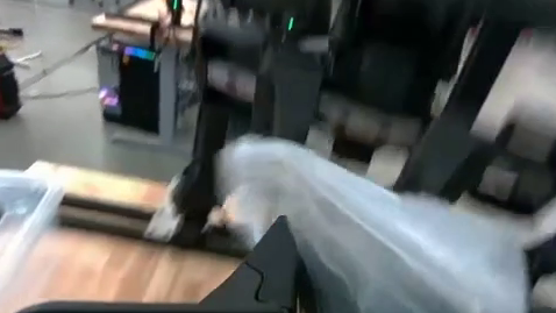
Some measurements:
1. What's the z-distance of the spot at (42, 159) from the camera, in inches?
80.0 inches.
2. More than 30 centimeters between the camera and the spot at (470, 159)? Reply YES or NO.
NO.
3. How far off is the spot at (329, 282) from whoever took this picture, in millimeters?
71 millimeters.
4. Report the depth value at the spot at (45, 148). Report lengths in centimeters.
213.3 centimeters.
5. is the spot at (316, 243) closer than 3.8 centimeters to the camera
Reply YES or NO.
NO.
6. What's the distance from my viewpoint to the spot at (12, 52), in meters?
3.150 meters.
